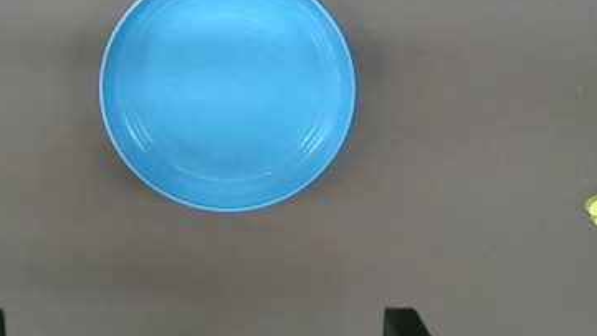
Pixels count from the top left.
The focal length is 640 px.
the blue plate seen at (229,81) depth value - 51.1 centimetres
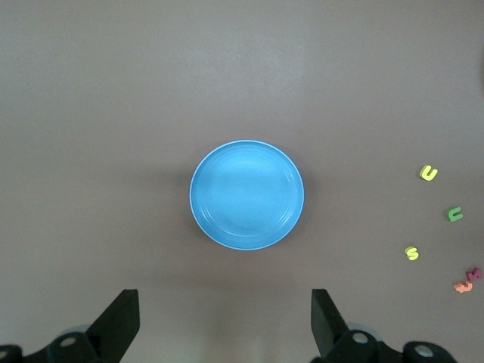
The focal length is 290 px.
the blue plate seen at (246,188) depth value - 52.1 centimetres
